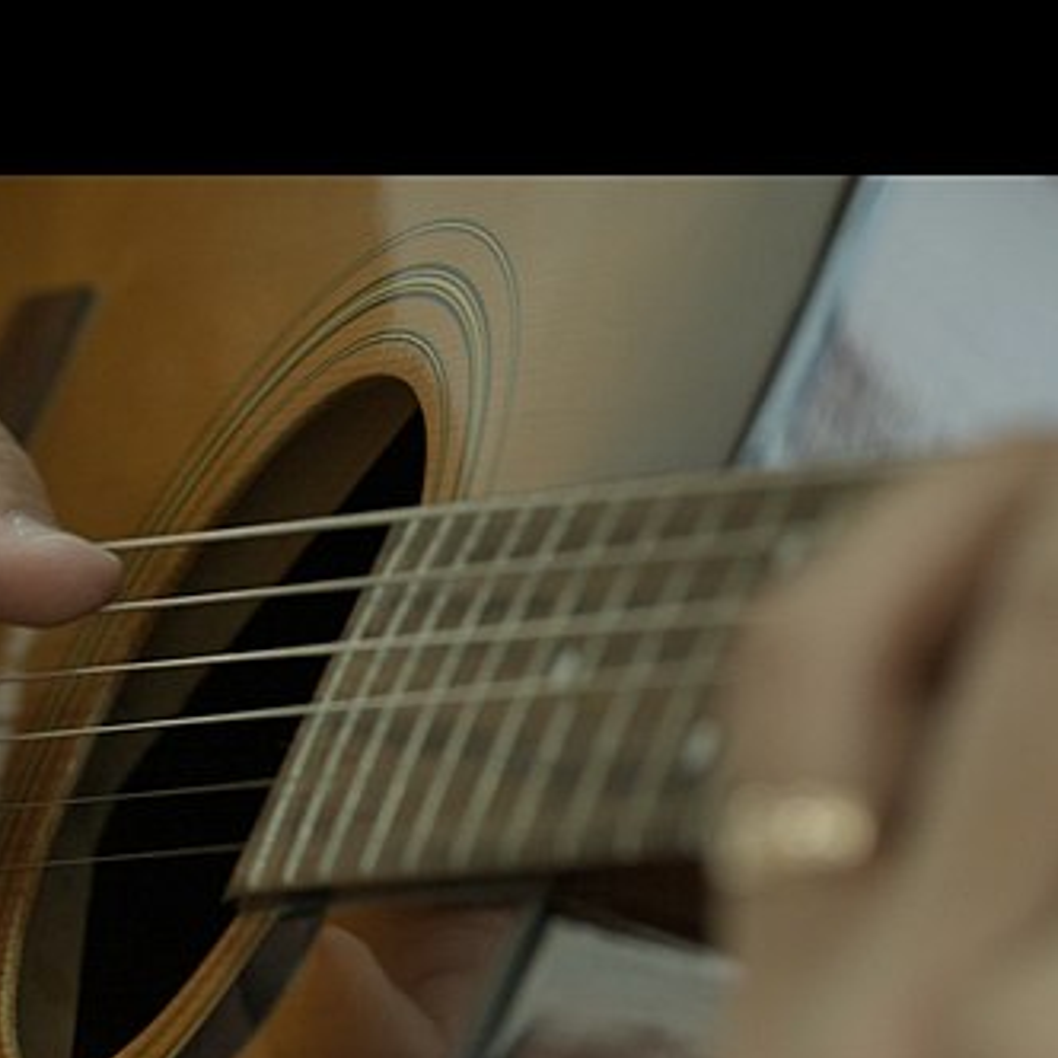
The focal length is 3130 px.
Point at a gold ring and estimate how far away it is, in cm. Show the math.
Location: (788, 833)
Edge pixels: (709, 846), (874, 820)
Span in the image = sqrt((874 - 709)**2 + (846 - 820)**2) = 167 px
True span ~ 2.0 cm
Distance = focal length * true span / span in the image = 3130 * 2.0 / 167 = 37.5 cm
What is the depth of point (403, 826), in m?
0.435
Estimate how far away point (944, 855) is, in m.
0.366
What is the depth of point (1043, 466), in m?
0.368
